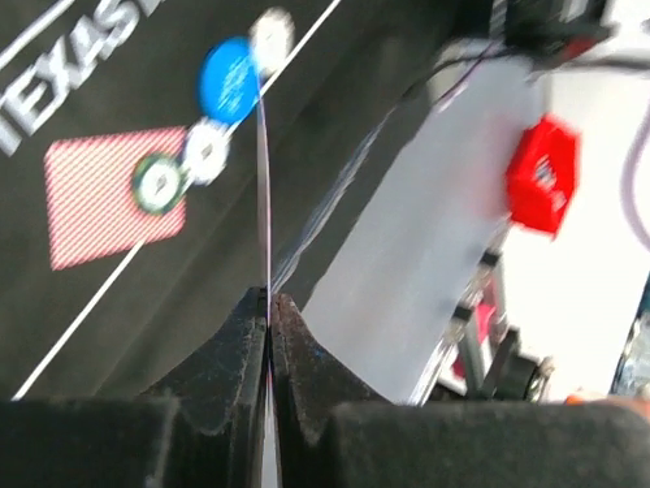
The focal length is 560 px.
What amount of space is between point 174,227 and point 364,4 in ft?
0.802

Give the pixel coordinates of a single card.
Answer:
[263, 195]

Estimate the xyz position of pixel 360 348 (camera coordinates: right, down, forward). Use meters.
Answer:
(0.038, 0.114, 0.625)

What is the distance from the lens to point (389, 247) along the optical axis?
0.615m

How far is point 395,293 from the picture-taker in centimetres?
67.1

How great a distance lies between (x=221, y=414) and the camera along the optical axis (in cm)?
7.1

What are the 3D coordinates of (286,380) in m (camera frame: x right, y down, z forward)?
(-0.006, 0.021, 0.088)

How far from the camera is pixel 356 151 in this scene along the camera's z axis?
1.644 feet

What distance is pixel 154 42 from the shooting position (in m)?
0.290

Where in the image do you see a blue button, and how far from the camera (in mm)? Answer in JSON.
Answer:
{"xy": [229, 78], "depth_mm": 340}

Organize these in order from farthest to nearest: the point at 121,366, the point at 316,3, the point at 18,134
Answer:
1. the point at 316,3
2. the point at 121,366
3. the point at 18,134

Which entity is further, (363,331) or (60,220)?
(363,331)

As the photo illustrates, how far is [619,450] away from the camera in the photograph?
34mm

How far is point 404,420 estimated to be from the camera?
0.111 ft

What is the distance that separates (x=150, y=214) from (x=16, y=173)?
0.278 ft

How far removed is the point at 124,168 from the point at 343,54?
0.727 feet

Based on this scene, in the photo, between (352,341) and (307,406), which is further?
(352,341)

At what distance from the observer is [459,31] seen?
0.557 meters

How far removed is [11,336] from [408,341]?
1.832ft

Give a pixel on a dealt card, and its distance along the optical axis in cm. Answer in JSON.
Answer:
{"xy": [99, 203], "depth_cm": 28.9}
